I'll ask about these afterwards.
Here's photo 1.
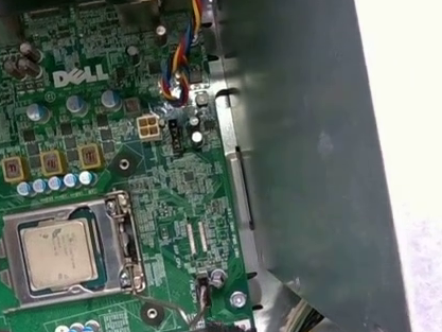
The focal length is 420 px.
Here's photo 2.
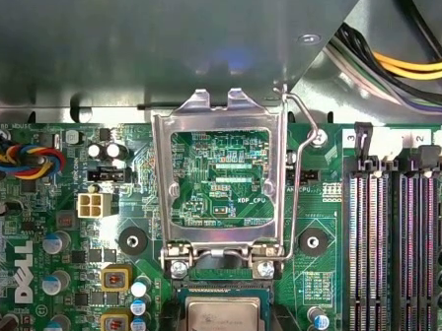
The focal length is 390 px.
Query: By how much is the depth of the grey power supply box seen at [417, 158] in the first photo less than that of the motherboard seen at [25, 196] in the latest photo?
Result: 90 mm
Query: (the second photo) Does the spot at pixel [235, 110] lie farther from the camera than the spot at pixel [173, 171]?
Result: Nope
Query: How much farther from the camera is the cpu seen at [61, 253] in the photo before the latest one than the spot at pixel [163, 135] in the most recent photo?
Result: 39 mm
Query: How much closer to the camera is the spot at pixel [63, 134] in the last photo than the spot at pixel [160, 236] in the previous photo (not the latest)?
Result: 43 mm
